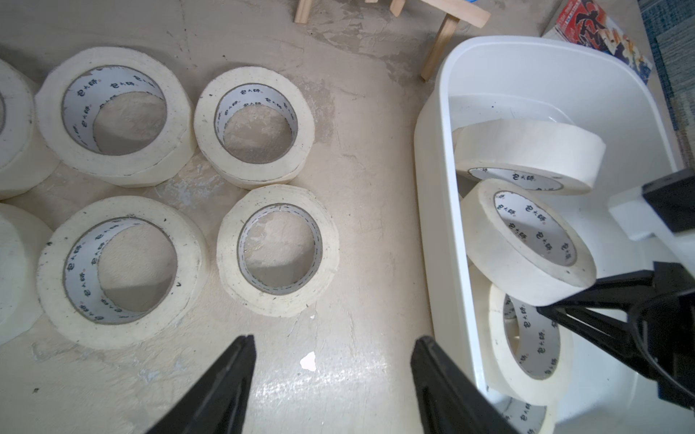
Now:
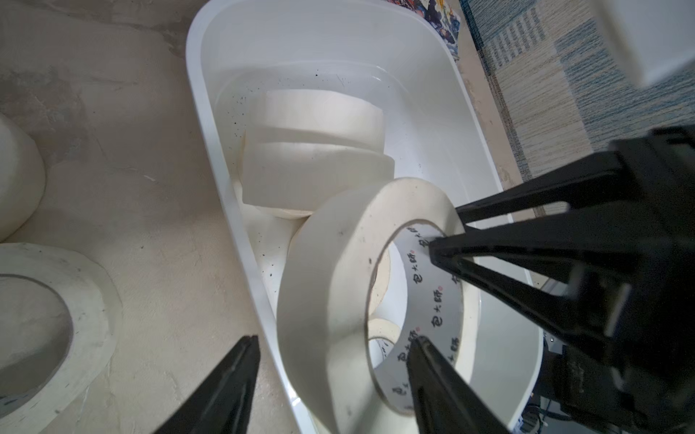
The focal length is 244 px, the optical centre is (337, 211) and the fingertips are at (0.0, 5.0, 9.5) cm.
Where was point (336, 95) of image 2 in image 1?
[572, 128]
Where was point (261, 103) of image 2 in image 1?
[495, 126]
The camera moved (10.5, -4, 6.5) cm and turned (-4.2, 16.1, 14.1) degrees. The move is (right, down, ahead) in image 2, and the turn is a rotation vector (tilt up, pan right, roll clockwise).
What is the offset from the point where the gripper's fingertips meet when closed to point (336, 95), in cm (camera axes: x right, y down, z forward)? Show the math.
In image 1: (572, 128)
Lens distortion: small
Without the rotation = (572, 128) rotated by (4.2, -16.1, -14.1) degrees = (448, 85)
Disparity in x = 448 − 336 = 112 px
Pixels from centre = 448 − 337 = 111 px
Depth = (focal length × move right − pixels from centre × move ahead) ÷ disparity = (244 × 10.5 − 111 × 6.5) ÷ 112 = (2562 − 721.5) ÷ 112 = 1840.5 ÷ 112 = 16.4 cm
Right of the camera ≈ -0.1 cm
Down from the camera ≈ -7.3 cm
Offset = (right, down, depth) − fingertips = (-0.1, -7.3, 16.4) − (0.0, 5.0, 9.5) = (-0.1, -12.3, 6.9) cm
Between the fingers? no
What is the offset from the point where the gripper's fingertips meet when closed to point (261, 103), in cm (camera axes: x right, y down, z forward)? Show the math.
In image 1: (495, 126)
Lens distortion: small
Without the rotation = (495, 126) rotated by (4.2, -16.1, -14.1) degrees = (390, 91)
Disparity in x = 390 − 261 = 129 px
Pixels from centre = 390 − 337 = 53 px
Depth = (focal length × move right − pixels from centre × move ahead) ÷ disparity = (244 × 10.5 − 53 × 6.5) ÷ 129 = (2562 − 344.5) ÷ 129 = 2217.5 ÷ 129 = 17.2 cm
Right of the camera ≈ -5.4 cm
Down from the camera ≈ -7.1 cm
Offset = (right, down, depth) − fingertips = (-5.4, -7.1, 17.2) − (0.0, 5.0, 9.5) = (-5.4, -12.1, 7.7) cm
Between the fingers? no
